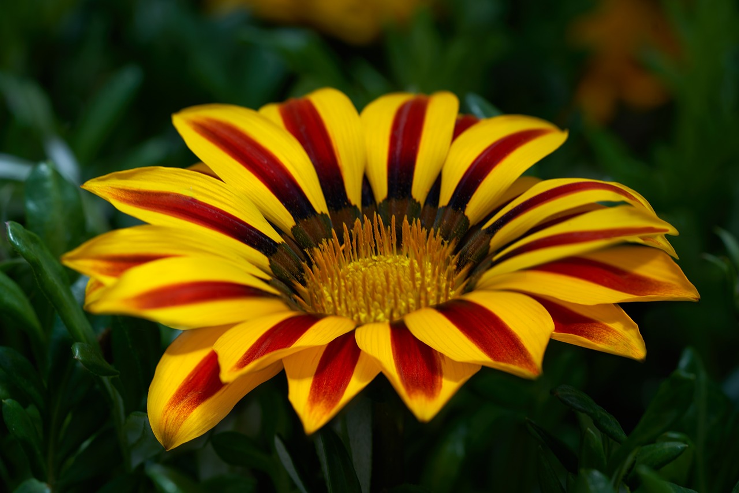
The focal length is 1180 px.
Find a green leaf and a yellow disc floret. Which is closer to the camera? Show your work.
Green leaf: at (52, 282), depth ≈ 14.2 cm
Yellow disc floret: at (380, 272), depth ≈ 16.9 cm
Compare the depths: 14.2 < 16.9
Answer: green leaf
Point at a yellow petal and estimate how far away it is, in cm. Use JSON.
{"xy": [604, 278], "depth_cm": 14.0}
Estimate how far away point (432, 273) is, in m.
0.167
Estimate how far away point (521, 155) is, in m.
0.157
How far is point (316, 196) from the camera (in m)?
0.170
